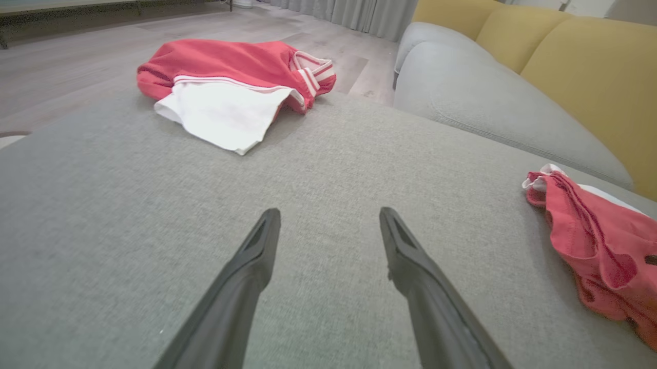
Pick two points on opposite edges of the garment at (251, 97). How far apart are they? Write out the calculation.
True size ≈ 18.9 cm
Edge pixels: (145, 95), (314, 99)
Size in the image = √((314 - 145)² + (99 - 95)²) = 169 px
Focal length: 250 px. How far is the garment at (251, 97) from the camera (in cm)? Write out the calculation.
Depth = focal length × true size / size in the image = 250 × 18.9 / 169 = 28.0 cm
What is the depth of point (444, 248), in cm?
19.5
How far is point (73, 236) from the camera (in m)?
0.154
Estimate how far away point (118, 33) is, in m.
1.434
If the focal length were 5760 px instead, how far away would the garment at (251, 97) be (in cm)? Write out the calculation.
Depth = focal length × true size / size in the image = 5760 × 18.9 / 169 = 644.2 cm
